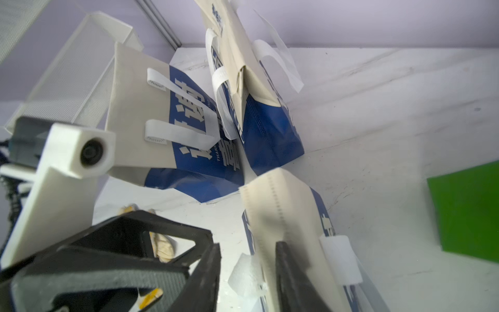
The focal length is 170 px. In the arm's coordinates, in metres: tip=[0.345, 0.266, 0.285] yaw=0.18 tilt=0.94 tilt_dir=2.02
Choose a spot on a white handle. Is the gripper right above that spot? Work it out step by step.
White handle: at (175, 133)
Where the gripper would land: (258, 250)
Error right in the picture ~ -0.135 m
Error up in the picture ~ 0.132 m
Picture right, in the arm's axes = (cos(yaw), sin(yaw)) = (cos(0.18), sin(0.18)) = (0.984, 0.179)
Picture up, in the arm's axes = (-sin(yaw), cos(yaw)) = (-0.179, 0.984)
Move = error right * picture right + error up * picture up = -0.135 * (0.984, 0.179) + 0.132 * (-0.179, 0.984) = (-0.156, 0.106) m
Goal = tip + move = (0.345, 0.266) + (-0.156, 0.106) = (0.189, 0.372) m
Length of the move = sqrt((-0.156)**2 + 0.106**2) = 0.189 m
Lined up (within 0.02 m)? 0.189 >= 0.02, so no
